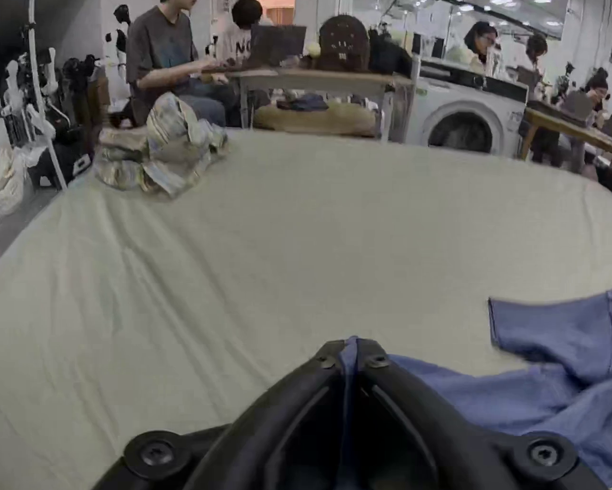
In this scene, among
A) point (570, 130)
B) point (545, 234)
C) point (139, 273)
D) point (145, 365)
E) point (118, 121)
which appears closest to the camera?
point (145, 365)

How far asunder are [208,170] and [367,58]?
2.869 ft

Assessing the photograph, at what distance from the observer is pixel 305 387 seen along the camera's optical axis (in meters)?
0.081

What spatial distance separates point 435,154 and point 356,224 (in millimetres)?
478

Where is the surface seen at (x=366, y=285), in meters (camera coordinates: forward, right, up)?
(0.364, 0.081, -0.056)

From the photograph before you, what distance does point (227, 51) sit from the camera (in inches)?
61.06

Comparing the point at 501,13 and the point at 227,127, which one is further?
the point at 501,13

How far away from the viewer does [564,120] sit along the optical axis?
83.8 cm

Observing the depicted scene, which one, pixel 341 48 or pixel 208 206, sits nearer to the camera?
pixel 208 206

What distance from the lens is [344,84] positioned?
3.431 feet

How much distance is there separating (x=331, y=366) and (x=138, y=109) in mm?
1517

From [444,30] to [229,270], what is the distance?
7860mm

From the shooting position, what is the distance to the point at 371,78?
0.965 m

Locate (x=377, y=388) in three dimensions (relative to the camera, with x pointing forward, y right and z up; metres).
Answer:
(0.077, 0.021, -0.046)

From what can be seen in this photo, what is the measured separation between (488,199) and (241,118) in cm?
135.4

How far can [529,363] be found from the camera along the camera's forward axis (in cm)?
24.6

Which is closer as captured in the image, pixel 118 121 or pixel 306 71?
pixel 306 71

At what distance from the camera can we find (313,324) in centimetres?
32.0

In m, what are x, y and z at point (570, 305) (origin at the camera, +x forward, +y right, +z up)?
(0.292, 0.423, -0.113)

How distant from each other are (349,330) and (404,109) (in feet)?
3.782

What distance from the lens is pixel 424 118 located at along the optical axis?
1.052m

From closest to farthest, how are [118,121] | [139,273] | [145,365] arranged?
[145,365] < [139,273] < [118,121]

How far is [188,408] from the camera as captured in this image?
0.239 m
